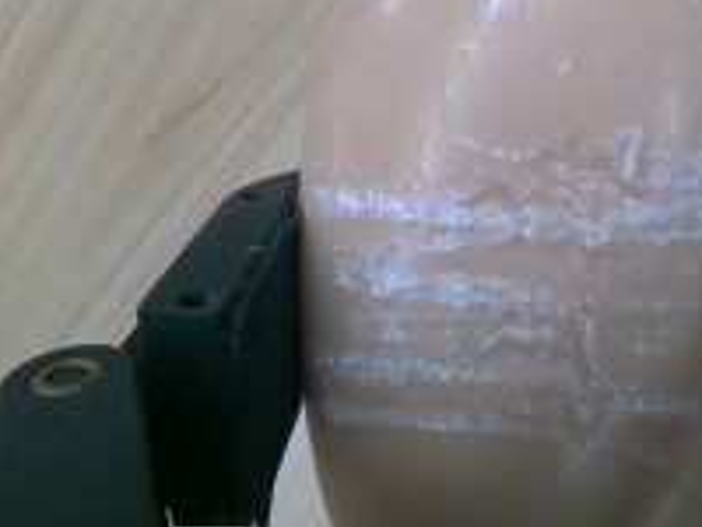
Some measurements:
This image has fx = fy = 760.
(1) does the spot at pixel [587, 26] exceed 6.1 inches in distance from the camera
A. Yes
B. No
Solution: B
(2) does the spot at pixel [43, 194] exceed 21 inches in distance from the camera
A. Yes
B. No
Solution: B
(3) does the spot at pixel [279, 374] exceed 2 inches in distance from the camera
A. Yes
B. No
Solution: A
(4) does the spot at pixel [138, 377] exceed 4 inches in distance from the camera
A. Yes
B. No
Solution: B
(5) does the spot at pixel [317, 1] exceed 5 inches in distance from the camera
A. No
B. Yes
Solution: B
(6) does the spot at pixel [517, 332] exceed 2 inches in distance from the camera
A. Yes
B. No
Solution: A
